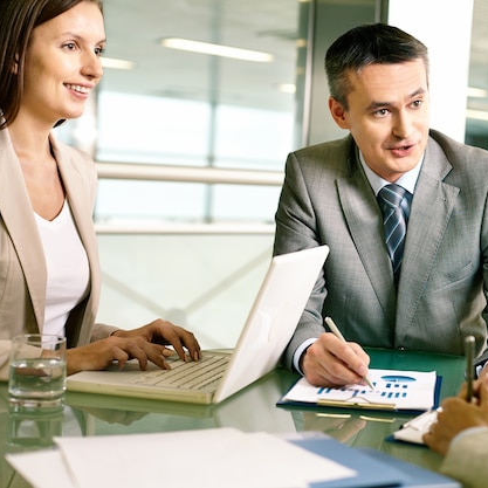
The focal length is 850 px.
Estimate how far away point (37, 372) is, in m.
1.37
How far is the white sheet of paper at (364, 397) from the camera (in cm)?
154.6
